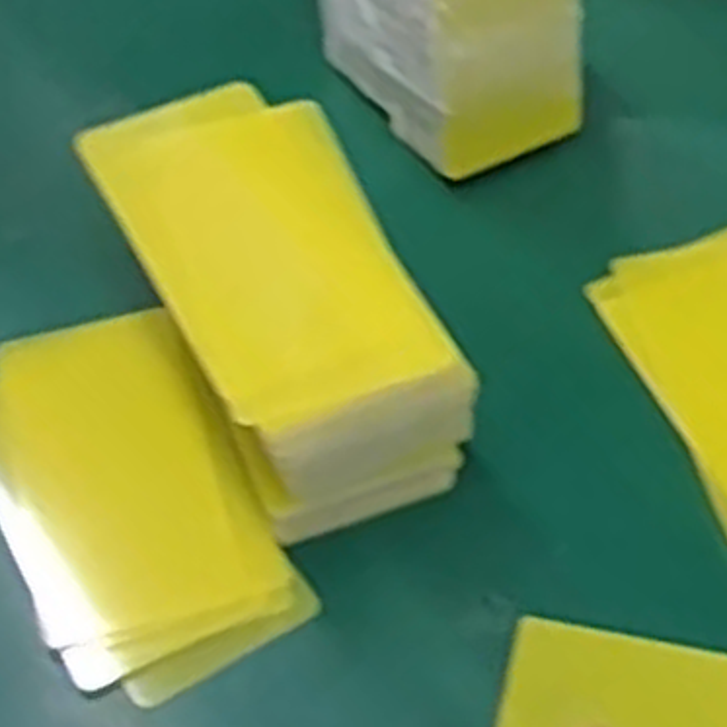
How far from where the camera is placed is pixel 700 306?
1.762 feet

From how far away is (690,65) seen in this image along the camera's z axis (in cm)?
63.6

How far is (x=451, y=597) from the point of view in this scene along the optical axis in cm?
46.1

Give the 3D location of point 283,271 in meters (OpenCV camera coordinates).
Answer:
(-0.027, -0.031, 0.461)

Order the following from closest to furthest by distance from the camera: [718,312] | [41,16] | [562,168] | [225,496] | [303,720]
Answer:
[303,720] < [225,496] < [718,312] < [562,168] < [41,16]

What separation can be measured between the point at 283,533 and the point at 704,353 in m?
0.182

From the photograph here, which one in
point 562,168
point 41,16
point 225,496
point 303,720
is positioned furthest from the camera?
point 41,16

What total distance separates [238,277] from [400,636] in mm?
133

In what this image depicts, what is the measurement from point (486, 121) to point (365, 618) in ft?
0.741

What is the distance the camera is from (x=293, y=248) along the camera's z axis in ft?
1.531

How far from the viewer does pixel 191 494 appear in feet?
1.585

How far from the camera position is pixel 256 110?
0.508 m

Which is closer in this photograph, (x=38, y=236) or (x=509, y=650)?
(x=509, y=650)

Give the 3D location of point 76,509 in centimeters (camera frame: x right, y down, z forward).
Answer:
(-10.1, 5.2, 48.4)

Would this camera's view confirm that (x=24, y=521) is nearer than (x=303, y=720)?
No

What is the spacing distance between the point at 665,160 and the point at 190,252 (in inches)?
9.25

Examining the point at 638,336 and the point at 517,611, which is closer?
the point at 517,611

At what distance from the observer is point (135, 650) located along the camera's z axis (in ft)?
1.486

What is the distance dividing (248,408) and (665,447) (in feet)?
0.540

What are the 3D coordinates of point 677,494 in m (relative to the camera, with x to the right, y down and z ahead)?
(0.114, 0.047, 0.482)

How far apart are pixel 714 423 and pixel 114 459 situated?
22.3cm

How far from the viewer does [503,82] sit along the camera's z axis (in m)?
0.563

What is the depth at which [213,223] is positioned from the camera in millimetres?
475
